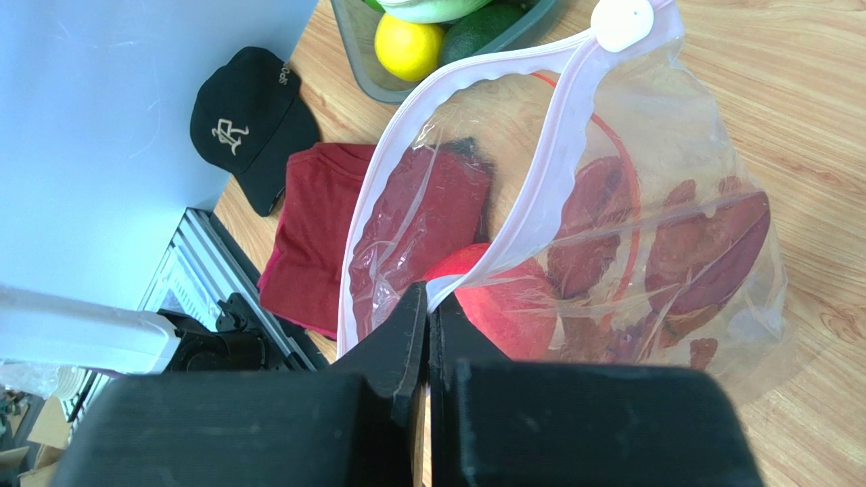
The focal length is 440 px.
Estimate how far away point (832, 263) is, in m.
0.308
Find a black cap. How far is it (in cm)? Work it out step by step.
Pixel: (254, 126)
Endpoints: (218, 166), (299, 87)
Size in pixels = sqrt((299 - 218)**2 + (166 - 87)**2) = 113 px
Actual size ~ 16.5 cm
Distance = focal length * actual size / size in pixels = 440 * 16.5 / 113 = 64.2 cm
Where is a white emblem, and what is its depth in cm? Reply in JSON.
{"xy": [224, 132], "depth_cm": 59.1}
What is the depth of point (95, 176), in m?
0.637
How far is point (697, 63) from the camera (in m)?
0.364
